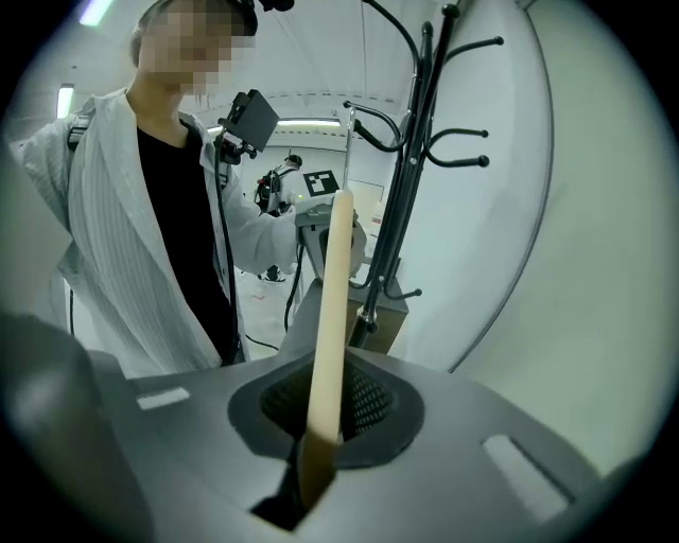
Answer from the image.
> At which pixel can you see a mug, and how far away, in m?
I can't answer that: there isn't a mug in the photo.
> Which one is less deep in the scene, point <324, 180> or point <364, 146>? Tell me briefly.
Of point <324, 180> and point <364, 146>, the camera is closer to point <324, 180>.
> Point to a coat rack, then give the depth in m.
<408, 192>, 0.268 meters
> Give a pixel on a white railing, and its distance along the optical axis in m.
I'd need a view that shows the white railing, and this one doesn't.
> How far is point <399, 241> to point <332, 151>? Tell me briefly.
The distance of point <399, 241> from point <332, 151> is about 4.741 meters.
